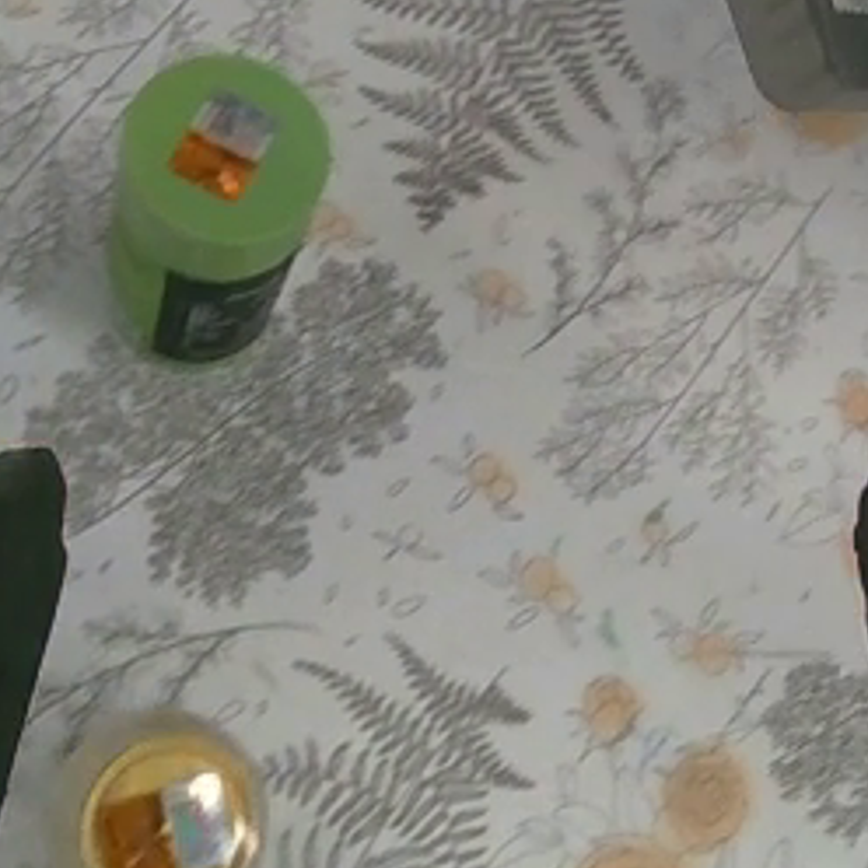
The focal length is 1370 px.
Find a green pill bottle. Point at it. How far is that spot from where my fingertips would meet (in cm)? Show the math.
Where the fingertips would meet: at (449, 487), depth: about 14.9 cm
Green pill bottle: at (225, 148), depth: about 32.0 cm
Ahead = object depth - fingertip depth = 32.0 - 14.9 = 17.1 cm
Right of the fingertips: about -5.5 cm
Down from the fingertips: about -5.7 cm
Straight-line distance = sqrt(ahead^2 + right^2 + down^2) = sqrt(17.1^2 + (-5.5)^2 + (-5.7)^2) = 18.8 cm
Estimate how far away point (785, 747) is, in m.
0.422
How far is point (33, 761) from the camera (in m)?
0.365
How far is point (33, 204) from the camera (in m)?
0.413
